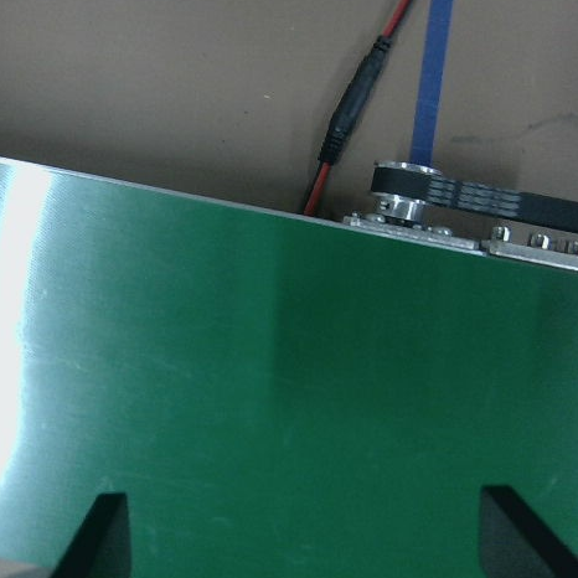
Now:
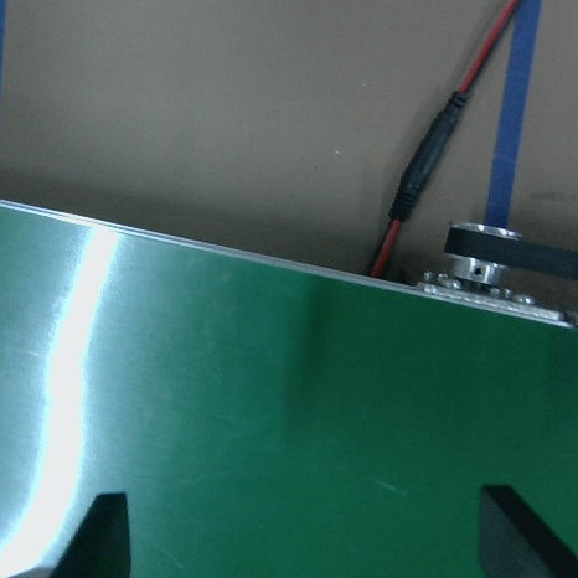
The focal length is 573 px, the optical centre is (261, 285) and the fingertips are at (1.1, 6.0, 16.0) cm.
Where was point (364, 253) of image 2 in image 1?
[295, 197]
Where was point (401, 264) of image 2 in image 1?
[330, 206]
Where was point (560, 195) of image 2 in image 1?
[478, 138]
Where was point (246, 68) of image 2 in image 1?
[173, 11]
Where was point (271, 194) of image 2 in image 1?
[203, 138]
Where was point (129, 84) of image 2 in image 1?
[52, 26]
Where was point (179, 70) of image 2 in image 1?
[104, 11]
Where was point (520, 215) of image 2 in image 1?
[442, 157]
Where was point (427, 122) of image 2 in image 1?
[354, 66]
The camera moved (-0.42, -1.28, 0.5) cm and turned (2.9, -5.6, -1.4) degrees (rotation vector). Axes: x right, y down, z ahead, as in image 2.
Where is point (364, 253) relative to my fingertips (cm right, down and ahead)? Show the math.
Same point in image 1: (295, 197)
Lens distortion: small
Corrected for the turn = (295, 197) rotated by (-2.9, 5.6, 1.4) degrees = (353, 227)
Disparity in y = 227 - 253 = -26 px
Pixels from centre = 227 - 285 = -58 px
Depth = (focal length · move down - pixels from centre · move ahead) / disparity = (573 · (-1.28) - (-58) · 0.5) / (-26) = (-733.44 - (-29)) / (-26) = -704.44 / (-26) = 27.1 cm
Right of the camera = (x - centre x) · depth / focal length = (364 - 261) · 27.1 / 573 = 4.9 cm
Down from the camera = (y - centre y) · depth / focal length = (253 - 285) · 27.1 / 573 = -1.5 cm
From the fingertips = (right, down, depth) - fingertips = (4.9, -1.5, 27.1) - (1.1, 6.0, 16.0) = (3.8, -7.5, 11.1) cm
If I closed now, would that point be between the fingertips? no
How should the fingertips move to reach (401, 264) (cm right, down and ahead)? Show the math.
Same point in image 1: (330, 206)
Lens distortion: small
Corrected for the turn = (330, 206) rotated by (-2.9, 5.6, 1.4) degrees = (389, 237)
Disparity in y = 237 - 264 = -27 px
Pixels from centre = 237 - 285 = -48 px
Depth = (focal length · move down - pixels from centre · move ahead) / disparity = (573 · (-1.28) - (-48) · 0.5) / (-27) = (-733.44 - (-24)) / (-27) = -709.44 / (-27) = 26.3 cm
Right of the camera = (x - centre x) · depth / focal length = (401 - 261) · 26.3 / 573 = 6.4 cm
Down from the camera = (y - centre y) · depth / focal length = (264 - 285) · 26.3 / 573 = -1.0 cm
From the fingertips = (right, down, depth) - fingertips = (6.4, -1.0, 26.3) - (1.1, 6.0, 16.0) = (5.3, -7.0, 10.3) cm
If I closed now, would that point be between the fingertips? no
